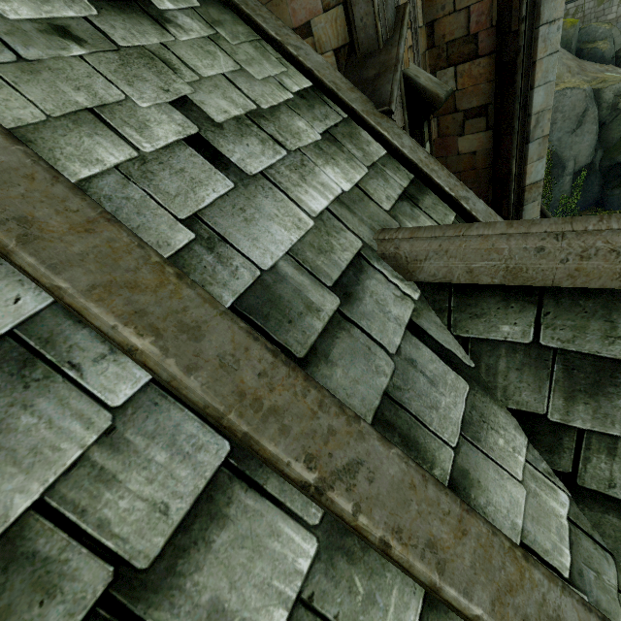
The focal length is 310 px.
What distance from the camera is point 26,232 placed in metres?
1.76

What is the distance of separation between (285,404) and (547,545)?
256cm

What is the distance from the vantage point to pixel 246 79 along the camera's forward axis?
360 centimetres

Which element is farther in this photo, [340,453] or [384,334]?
[384,334]

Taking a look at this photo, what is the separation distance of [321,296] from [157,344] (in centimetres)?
134

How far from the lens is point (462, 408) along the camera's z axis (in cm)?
280

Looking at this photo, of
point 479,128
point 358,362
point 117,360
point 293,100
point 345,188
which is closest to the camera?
point 117,360

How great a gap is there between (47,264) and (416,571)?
2.79 m

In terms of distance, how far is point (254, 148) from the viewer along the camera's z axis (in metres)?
3.11

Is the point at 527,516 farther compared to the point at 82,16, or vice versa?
the point at 82,16

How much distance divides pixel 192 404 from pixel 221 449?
0.32m

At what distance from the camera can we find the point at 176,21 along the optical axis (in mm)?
3477

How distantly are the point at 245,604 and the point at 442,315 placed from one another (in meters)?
2.74

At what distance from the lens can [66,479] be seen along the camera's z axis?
1474mm

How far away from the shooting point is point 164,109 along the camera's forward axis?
9.20ft

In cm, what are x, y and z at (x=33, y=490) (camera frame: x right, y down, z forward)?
(-126, 82, 141)

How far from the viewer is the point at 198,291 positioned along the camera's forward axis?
6.73 feet

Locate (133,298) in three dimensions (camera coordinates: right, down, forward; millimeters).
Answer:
(-1057, -72, 1854)

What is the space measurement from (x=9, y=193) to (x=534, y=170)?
8763 millimetres

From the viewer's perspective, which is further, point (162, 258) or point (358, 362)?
point (358, 362)

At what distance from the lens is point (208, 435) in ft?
5.98

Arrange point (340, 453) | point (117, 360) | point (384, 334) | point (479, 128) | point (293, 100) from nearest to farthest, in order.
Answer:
point (117, 360) < point (340, 453) < point (384, 334) < point (293, 100) < point (479, 128)

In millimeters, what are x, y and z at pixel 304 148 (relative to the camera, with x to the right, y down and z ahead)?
(-71, -1808, 3475)
